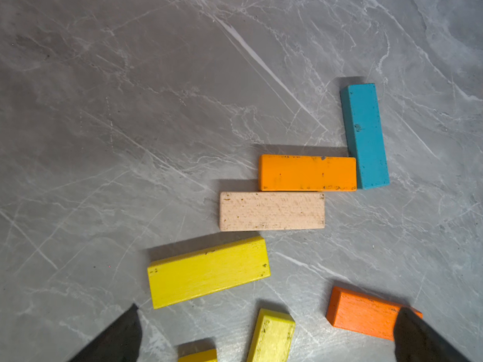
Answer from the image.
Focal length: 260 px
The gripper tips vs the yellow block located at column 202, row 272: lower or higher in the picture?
The gripper tips are lower in the picture.

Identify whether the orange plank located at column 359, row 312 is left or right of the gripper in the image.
Right, as far as I can tell.

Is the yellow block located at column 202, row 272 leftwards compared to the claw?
Yes

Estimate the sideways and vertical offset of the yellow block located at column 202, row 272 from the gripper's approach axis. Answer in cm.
You'd move 5.1 cm left and 5.9 cm down.

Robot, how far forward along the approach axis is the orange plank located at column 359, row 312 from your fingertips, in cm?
It's 8.8 cm.

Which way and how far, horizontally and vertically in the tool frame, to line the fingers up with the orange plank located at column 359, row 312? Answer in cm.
You'd move 7.7 cm right and 11.2 cm down.

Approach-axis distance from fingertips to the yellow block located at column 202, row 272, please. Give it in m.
Estimated 0.080 m.

